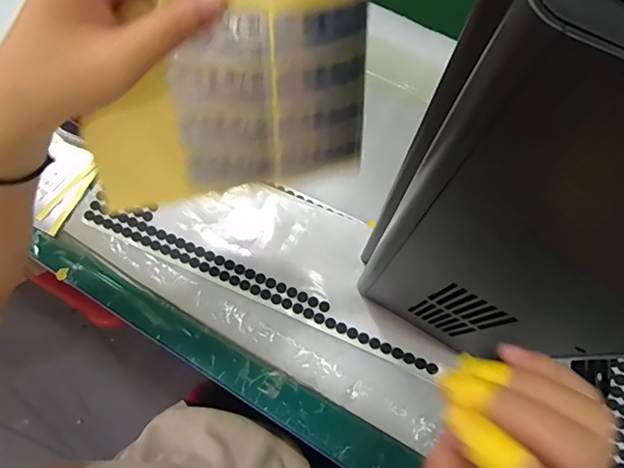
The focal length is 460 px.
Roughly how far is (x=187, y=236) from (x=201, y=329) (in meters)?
0.091

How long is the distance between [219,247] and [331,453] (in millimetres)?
212

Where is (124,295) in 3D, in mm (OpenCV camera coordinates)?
(-183, 60, 437)

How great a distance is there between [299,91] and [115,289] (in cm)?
29.9

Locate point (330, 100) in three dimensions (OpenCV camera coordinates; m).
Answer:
(0.010, -0.074, 0.252)

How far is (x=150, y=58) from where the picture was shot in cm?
20.6

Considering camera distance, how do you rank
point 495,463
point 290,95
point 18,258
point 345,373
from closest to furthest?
1. point 495,463
2. point 290,95
3. point 18,258
4. point 345,373

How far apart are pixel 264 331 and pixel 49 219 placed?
0.246 m

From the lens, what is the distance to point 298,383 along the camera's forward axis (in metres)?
0.417

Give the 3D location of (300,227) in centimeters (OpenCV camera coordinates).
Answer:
(-1.2, -0.7, 44.2)

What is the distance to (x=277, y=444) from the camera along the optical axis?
19.82 inches

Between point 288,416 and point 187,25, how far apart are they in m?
0.332

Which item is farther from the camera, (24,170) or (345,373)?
(345,373)

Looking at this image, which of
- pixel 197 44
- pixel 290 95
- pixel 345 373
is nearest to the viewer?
pixel 197 44

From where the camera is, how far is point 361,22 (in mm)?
238

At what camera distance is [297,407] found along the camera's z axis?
1.351 feet

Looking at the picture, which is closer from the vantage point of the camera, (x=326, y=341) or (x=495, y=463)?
(x=495, y=463)

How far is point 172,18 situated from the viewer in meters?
0.198

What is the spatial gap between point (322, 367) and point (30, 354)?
3.638ft

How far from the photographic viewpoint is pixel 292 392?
16.36 inches

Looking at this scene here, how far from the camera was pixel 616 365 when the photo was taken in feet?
1.355

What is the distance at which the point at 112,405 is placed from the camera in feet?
3.527

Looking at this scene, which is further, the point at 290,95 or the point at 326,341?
the point at 326,341
